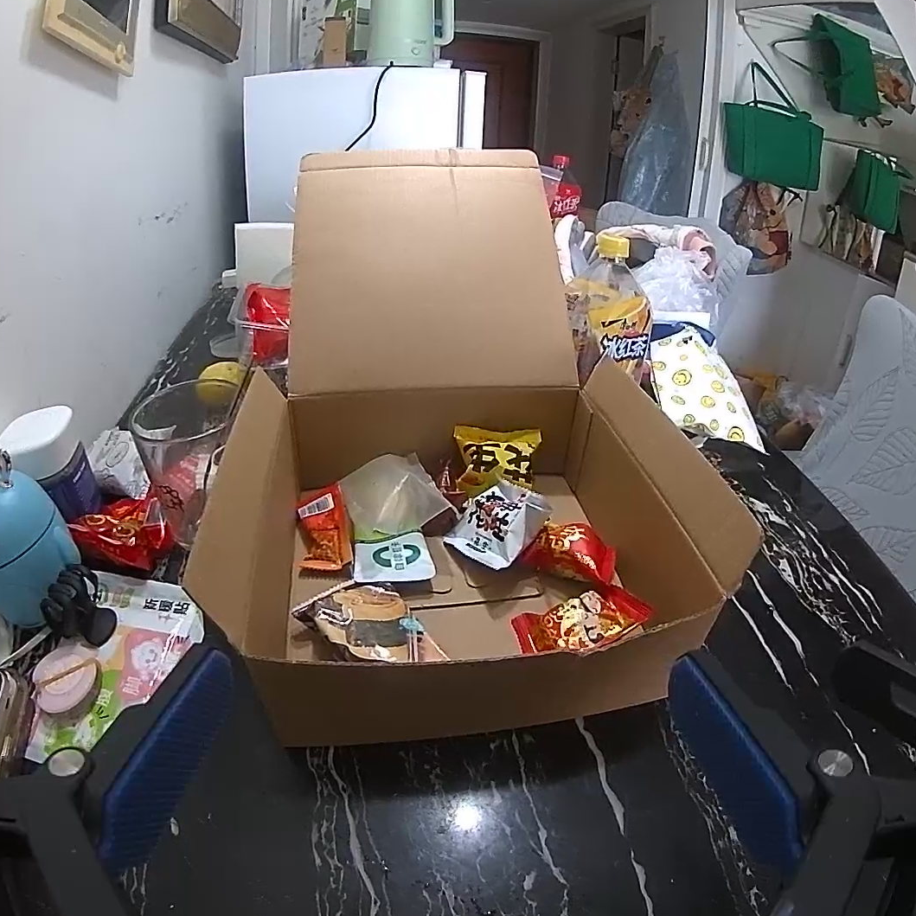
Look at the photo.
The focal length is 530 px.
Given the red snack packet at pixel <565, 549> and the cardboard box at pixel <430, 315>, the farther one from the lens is the cardboard box.
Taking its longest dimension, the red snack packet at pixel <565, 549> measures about 5.6 centimeters.
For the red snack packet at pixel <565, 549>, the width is 3.8 centimeters.
